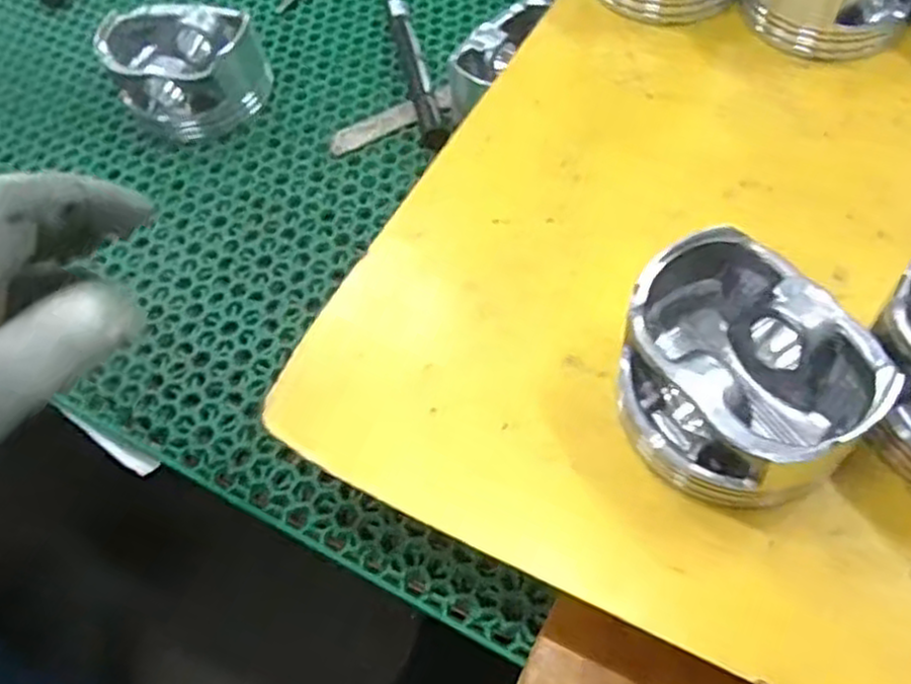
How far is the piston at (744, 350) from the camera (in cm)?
26.3
